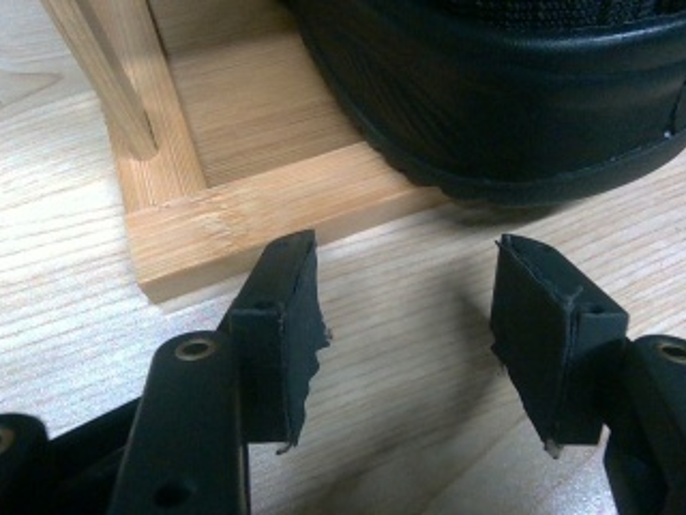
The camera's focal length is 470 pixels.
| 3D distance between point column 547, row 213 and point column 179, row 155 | 10 centimeters. |
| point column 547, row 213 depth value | 12 centimeters. |
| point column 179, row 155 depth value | 12 centimeters. |
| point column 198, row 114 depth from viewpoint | 14 centimeters. |
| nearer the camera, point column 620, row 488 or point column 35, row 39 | Point column 620, row 488. |
